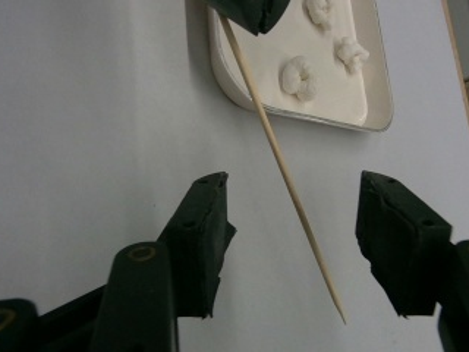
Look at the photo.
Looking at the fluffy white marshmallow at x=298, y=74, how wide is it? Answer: about 0.8 inches
